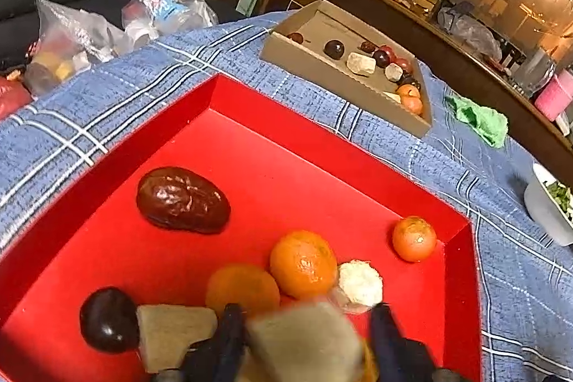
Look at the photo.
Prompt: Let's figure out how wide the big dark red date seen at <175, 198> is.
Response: 3.1 centimetres

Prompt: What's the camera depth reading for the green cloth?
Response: 55.8 centimetres

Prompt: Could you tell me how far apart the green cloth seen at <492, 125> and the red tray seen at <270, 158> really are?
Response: 50.5 centimetres

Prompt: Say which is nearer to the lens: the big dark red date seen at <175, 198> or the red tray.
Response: The big dark red date

